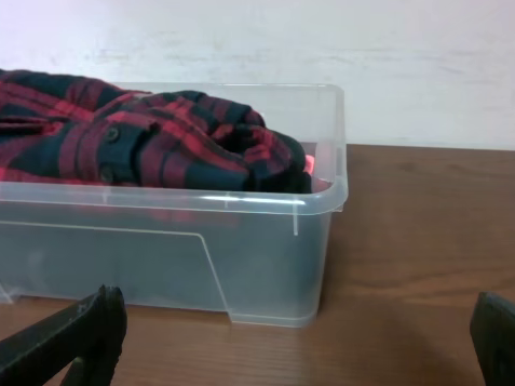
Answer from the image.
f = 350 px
How much does the wrist need to advance for the fingertips to be even with the dark cloth seen at [96, 133]?
13.6 centimeters
In the image from the wrist camera, what shift lines the gripper up on the dark cloth seen at [96, 133]?
12.5 centimeters to the left / 1.4 centimeters up
